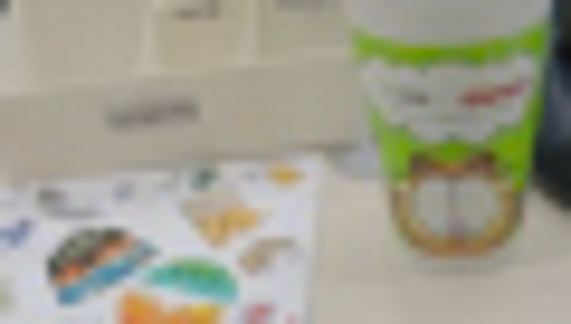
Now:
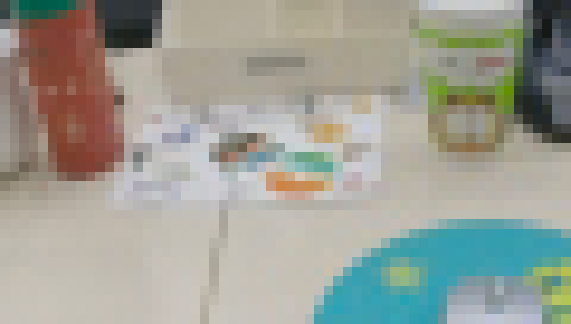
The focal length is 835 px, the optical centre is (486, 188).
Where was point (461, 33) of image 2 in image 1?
[431, 43]
